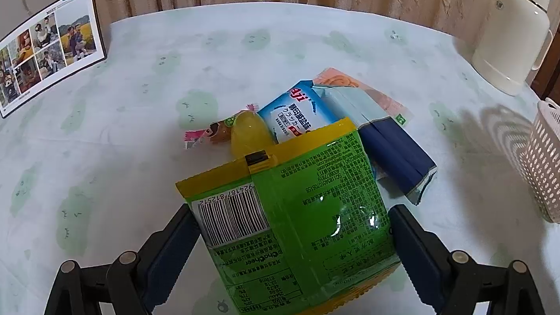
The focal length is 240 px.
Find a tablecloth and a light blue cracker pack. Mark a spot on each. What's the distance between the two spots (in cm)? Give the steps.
Tablecloth: at (137, 92), depth ~ 24.6 cm
Light blue cracker pack: at (295, 112), depth ~ 17.9 cm
Offset across the image ~ 19.3 cm
Depth offset = 24.6 - 17.9 = 6.7 cm
Distance = sqrt(offset across the image**2 + depth offset**2) = sqrt(19.3**2 + 6.7**2) = 20.4 cm
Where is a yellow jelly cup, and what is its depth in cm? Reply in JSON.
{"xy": [248, 131], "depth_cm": 16.6}
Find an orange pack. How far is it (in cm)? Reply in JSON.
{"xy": [387, 103], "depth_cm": 23.3}
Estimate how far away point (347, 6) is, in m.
0.708
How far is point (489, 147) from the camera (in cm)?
22.0
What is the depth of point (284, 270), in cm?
9.2
